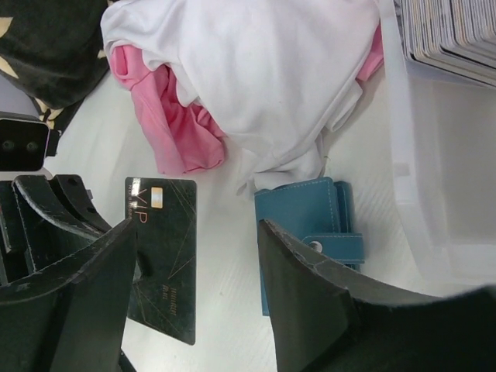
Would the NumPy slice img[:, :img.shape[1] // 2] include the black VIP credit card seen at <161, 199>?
Yes.
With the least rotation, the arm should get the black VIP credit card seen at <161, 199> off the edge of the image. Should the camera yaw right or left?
Right.
